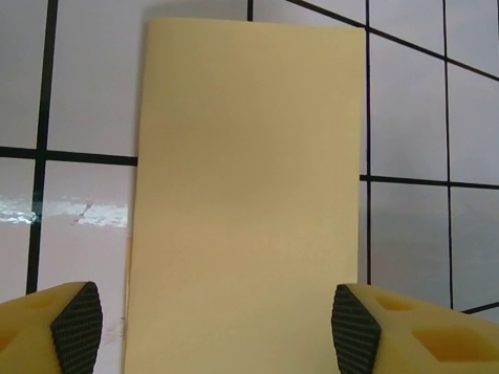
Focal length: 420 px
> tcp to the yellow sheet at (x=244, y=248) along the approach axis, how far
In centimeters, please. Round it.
8 cm
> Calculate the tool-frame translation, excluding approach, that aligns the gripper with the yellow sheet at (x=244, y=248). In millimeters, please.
Right 13 mm and down 49 mm
